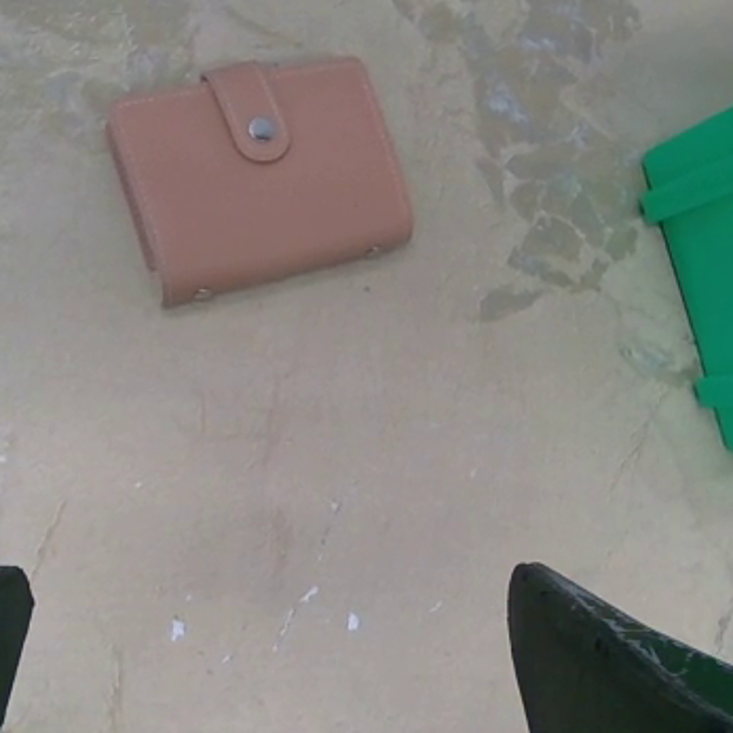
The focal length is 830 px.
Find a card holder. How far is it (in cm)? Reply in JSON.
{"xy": [258, 174], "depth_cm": 30.5}
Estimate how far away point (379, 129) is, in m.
0.321
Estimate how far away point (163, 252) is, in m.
0.294
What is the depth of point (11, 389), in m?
0.299
